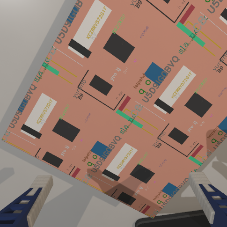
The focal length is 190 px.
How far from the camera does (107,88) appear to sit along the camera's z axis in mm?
144

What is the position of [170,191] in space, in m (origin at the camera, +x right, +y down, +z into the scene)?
(0.052, 0.071, 0.172)

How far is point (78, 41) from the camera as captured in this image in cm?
13.4

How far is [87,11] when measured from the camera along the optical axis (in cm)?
12.8

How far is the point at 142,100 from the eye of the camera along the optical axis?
0.480ft

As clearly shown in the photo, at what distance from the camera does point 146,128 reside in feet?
0.503

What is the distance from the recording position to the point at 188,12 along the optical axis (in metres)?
0.127

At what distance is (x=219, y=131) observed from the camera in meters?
0.153

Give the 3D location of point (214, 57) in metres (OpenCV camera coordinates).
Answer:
(0.073, -0.040, 0.136)

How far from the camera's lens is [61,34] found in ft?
0.435

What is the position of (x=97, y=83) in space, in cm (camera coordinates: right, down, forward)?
(-1.2, -2.2, 14.3)

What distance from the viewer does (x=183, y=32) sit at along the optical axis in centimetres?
13.1

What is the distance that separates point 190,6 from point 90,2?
0.066m
